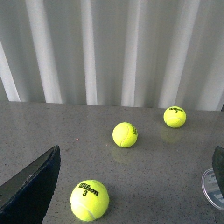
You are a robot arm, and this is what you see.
Measured from the camera, point [55, 132] is 555 millimetres away.
Of point [169, 134] and the ball at [89, 200], the one with the larger depth is point [169, 134].
From the viewpoint of this photo, point [124, 212] is 347 millimetres away.
For point [28, 182] versus point [197, 124], closer to the camera is point [28, 182].
